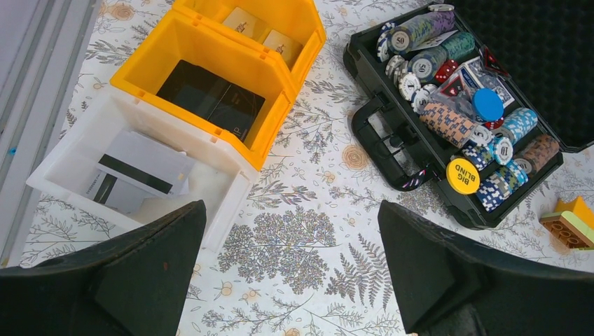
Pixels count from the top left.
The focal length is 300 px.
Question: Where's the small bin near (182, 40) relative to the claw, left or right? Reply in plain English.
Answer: From what I can see, left.

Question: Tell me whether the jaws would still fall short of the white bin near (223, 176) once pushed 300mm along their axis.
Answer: no

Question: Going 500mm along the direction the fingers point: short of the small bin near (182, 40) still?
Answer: no

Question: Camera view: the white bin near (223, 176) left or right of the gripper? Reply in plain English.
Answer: It's left for the white bin near (223, 176).

